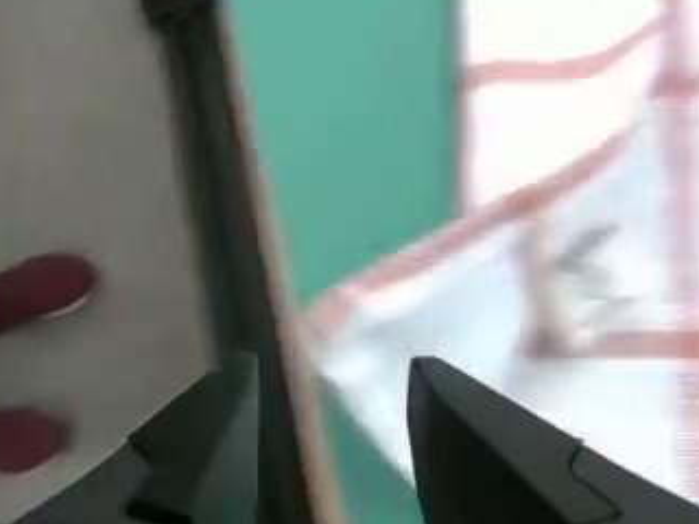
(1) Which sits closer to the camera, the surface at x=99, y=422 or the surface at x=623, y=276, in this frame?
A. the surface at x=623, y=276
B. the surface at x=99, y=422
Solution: A.
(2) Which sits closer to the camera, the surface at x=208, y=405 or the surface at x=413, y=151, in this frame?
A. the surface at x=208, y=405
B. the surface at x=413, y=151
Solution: A.
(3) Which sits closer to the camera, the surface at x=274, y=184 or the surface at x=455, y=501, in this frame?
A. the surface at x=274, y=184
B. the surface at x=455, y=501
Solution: B.
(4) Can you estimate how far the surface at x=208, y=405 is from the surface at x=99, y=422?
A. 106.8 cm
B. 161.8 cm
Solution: A.
